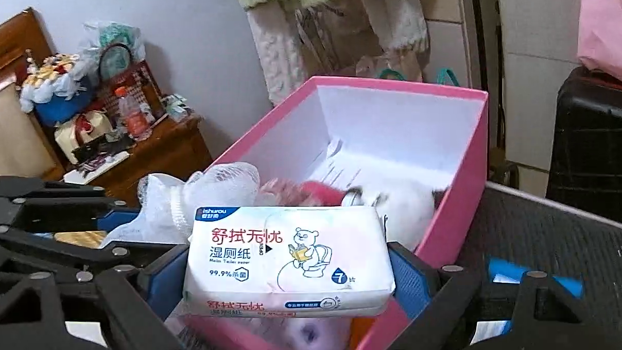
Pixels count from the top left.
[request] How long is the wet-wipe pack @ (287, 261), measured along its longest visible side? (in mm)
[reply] ~72 mm.
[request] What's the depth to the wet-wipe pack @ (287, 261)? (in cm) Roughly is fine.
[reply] ~13 cm.
